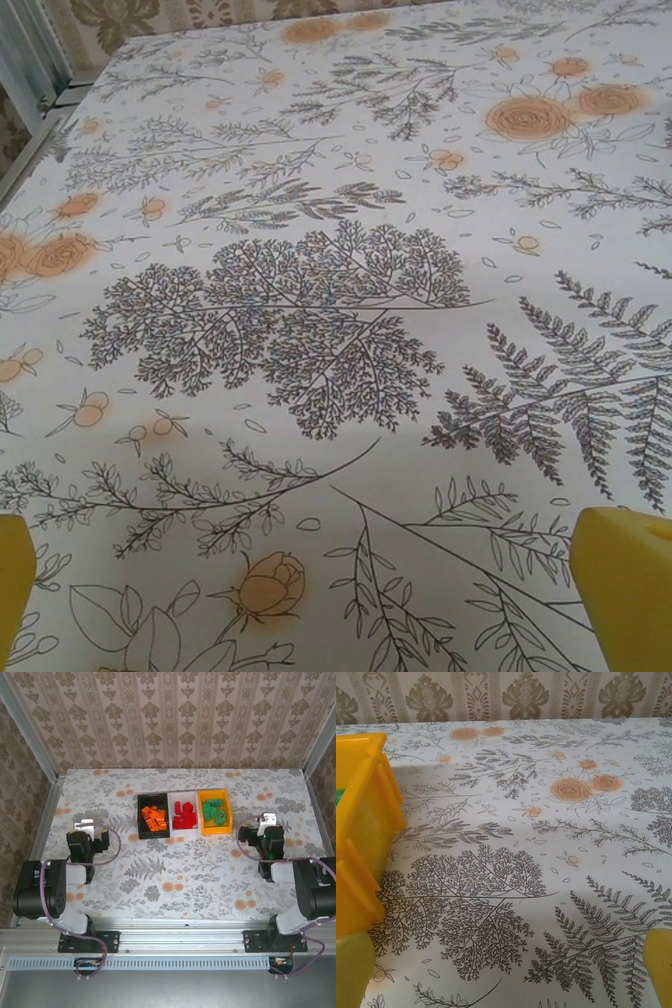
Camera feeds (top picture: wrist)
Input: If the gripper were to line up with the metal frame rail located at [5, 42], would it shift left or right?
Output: I'm going with left.
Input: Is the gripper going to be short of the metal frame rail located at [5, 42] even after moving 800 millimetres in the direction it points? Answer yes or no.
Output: No
